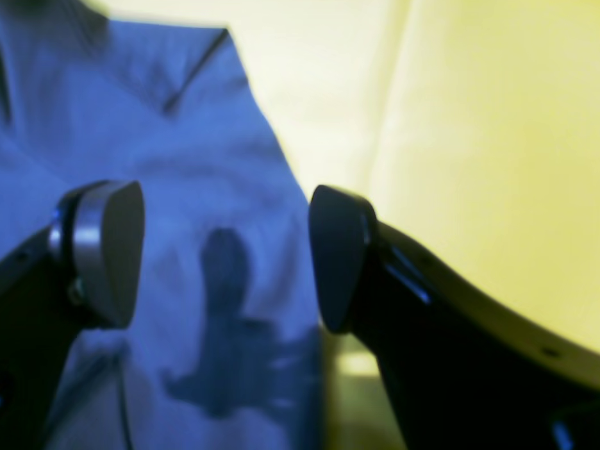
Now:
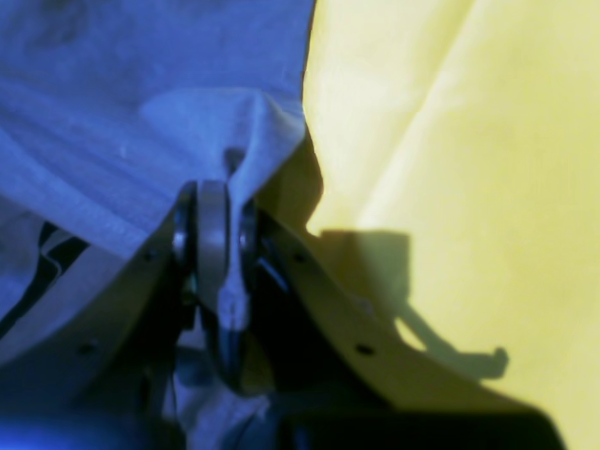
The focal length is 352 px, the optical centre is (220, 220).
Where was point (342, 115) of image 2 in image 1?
[315, 161]
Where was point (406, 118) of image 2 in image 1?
[370, 153]
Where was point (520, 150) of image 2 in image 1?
[474, 160]
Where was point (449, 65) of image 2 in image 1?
[393, 104]
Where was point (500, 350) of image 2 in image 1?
hidden
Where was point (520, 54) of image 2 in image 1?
[448, 85]
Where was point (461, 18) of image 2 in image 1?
[392, 67]
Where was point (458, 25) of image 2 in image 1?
[391, 74]
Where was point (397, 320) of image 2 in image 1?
hidden
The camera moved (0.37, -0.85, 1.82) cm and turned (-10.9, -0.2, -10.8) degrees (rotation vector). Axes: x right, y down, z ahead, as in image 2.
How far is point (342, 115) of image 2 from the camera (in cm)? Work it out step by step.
In image 1: (315, 161)
Lens distortion: small
Corrected for the turn = (315, 161) rotated by (10.9, 0.2, 10.8) degrees = (337, 110)
Parallax in x = 337 - 342 = -5 px, too small to triangulate
Estimated depth ≈ 17.7 cm
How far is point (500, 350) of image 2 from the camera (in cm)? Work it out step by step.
In image 1: hidden, so can't triangulate
Estimated depth ≈ 17.1 cm
